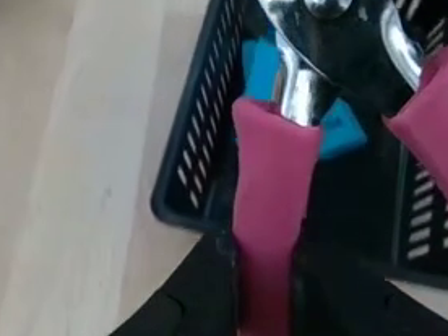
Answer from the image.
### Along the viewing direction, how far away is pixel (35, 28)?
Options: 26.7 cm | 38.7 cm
26.7 cm

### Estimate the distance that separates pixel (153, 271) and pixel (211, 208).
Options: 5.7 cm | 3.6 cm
3.6 cm

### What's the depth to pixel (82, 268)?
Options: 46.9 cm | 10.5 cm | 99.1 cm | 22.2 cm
22.2 cm

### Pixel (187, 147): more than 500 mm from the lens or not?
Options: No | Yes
No

